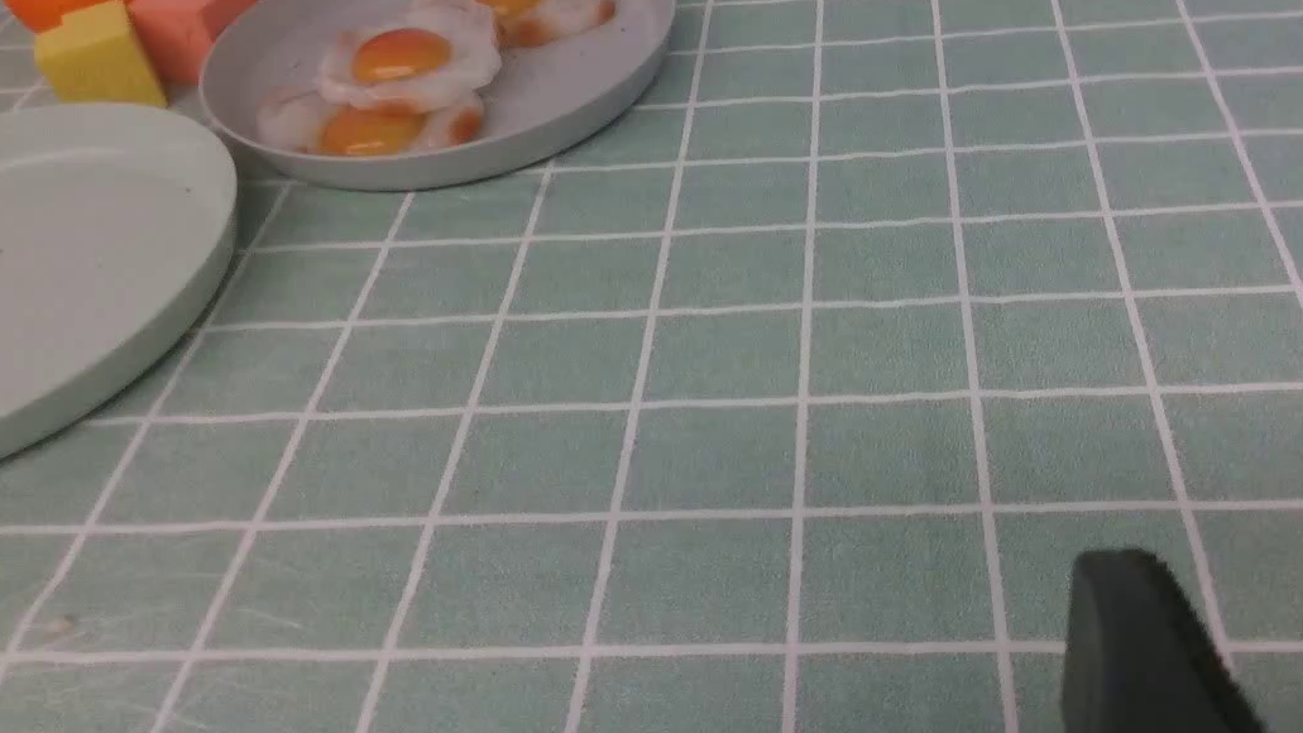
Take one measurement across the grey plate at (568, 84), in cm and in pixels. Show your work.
Actual span ≈ 18.5 cm
Opposite edges: (205, 105), (673, 11)
Span in pixels = sqrt((673 - 205)^2 + (105 - 11)^2) = 477 px
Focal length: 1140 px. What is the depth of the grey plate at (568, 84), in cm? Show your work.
Depth = focal length * actual span / span in pixels = 1140 * 18.5 / 477 = 44.2 cm
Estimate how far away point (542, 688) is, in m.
0.269
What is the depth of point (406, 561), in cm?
29.9
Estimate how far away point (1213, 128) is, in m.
0.398
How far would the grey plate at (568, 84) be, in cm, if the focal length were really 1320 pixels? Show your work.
Depth = focal length * actual span / span in pixels = 1320 * 18.5 / 477 = 51.2 cm
